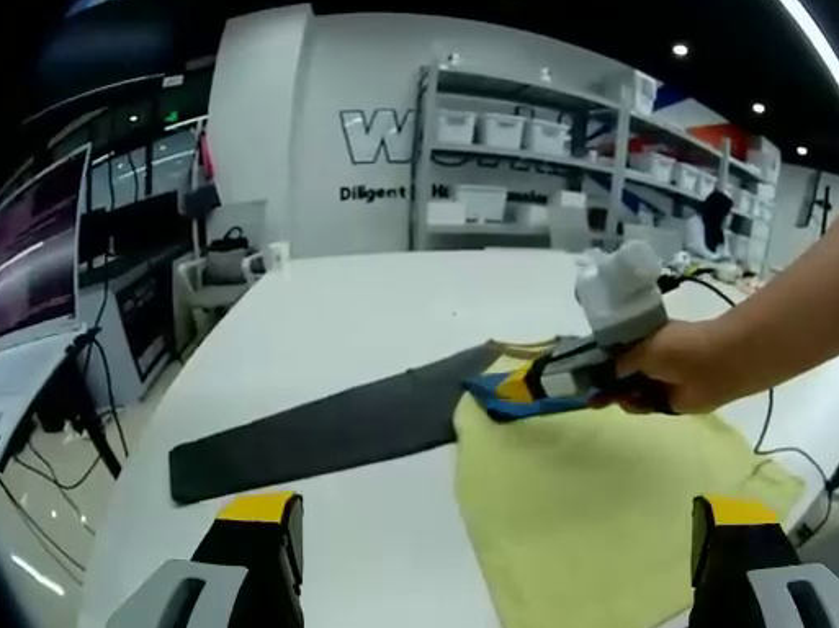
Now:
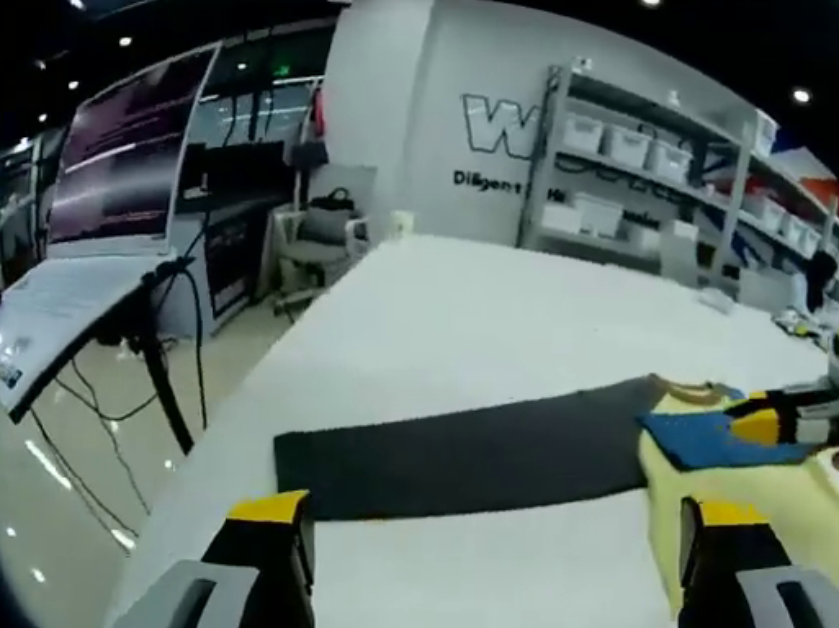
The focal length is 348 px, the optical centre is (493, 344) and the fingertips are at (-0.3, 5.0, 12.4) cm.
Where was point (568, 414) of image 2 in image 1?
[394, 390]
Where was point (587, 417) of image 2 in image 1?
[413, 390]
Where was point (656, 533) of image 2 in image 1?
[461, 480]
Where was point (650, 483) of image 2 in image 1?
[459, 437]
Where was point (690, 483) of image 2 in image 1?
[510, 433]
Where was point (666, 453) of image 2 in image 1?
[486, 409]
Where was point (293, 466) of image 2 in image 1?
[180, 471]
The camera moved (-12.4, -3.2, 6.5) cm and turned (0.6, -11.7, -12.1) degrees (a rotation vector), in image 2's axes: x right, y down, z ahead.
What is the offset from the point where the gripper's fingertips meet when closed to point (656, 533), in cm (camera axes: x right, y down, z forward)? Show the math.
Match in image 1: (461, 480)
Lens distortion: too large to triangulate
Estimated depth ≈ 22.7 cm
Right of the camera ≈ 13.1 cm
Down from the camera ≈ 15.2 cm
Offset = (right, down, depth) − fingertips = (13.1, 15.2, 22.7) − (-0.3, 5.0, 12.4) = (13.4, 10.2, 10.3) cm
If I closed now, would that point be between the fingertips? no
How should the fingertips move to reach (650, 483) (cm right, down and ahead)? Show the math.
Match in image 1: (459, 437)
Lens distortion: too large to triangulate
Estimated depth ≈ 27.2 cm
Right of the camera ≈ 14.1 cm
Down from the camera ≈ 12.4 cm
Offset = (right, down, depth) − fingertips = (14.1, 12.4, 27.2) − (-0.3, 5.0, 12.4) = (14.4, 7.4, 14.8) cm
If I closed now, would that point be between the fingertips? no
